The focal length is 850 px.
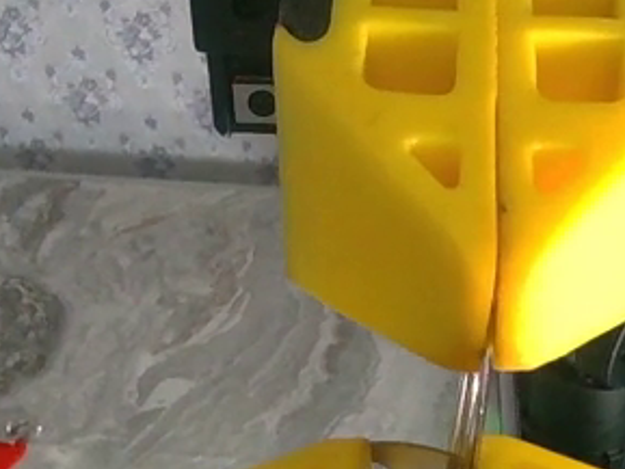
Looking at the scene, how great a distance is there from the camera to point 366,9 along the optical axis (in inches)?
3.77

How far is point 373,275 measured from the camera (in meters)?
0.092

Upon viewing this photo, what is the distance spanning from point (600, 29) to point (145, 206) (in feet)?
2.072

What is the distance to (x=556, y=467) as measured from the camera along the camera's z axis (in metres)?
0.081

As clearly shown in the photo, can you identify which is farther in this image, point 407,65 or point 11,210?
point 11,210

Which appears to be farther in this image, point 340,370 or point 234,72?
point 340,370

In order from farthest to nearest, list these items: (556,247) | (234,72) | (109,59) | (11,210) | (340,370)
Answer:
(109,59) → (11,210) → (340,370) → (234,72) → (556,247)

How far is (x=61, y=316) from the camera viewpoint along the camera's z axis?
597 millimetres

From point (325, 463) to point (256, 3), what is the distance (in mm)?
89

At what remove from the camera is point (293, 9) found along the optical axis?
97mm

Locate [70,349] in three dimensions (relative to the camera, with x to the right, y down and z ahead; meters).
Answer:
(-0.154, 0.072, 0.571)

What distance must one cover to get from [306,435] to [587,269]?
0.435 m

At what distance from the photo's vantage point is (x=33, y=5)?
74.5 cm

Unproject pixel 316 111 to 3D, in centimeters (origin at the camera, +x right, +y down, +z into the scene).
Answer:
(0.1, -1.3, 9.0)

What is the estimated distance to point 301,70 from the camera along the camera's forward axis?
9.2 centimetres

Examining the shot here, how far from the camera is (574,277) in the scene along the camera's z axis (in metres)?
0.085

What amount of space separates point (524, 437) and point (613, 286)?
41.0 cm

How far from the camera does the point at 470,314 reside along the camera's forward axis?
8.1cm

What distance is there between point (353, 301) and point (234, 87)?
7.6 centimetres

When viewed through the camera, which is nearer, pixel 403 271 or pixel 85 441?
pixel 403 271

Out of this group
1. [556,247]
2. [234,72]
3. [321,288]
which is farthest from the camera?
[234,72]

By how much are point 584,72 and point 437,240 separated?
3.0 centimetres

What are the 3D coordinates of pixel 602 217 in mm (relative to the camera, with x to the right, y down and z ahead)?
(29, -2, 83)
